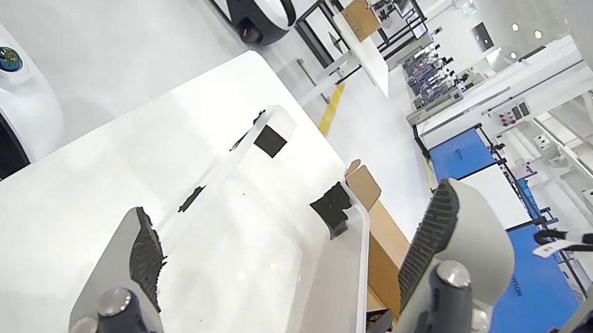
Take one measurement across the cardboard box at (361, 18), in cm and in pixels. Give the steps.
Physical size ≈ 18.7 cm
Opposite edges: (351, 1), (370, 34)
Apparent size = √((370 − 351)² + (34 − 1)²) = 38 px
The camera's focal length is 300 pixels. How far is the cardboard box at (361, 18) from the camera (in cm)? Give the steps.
Depth = focal length × physical size ÷ apparent size = 300 × 18.7 ÷ 38 = 147.6 cm
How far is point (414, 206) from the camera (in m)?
3.474
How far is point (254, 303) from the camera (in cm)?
30.9
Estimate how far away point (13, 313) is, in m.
0.168
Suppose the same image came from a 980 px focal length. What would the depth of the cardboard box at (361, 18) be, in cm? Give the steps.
Depth = focal length × physical size ÷ apparent size = 980 × 18.7 ÷ 38 = 482.3 cm
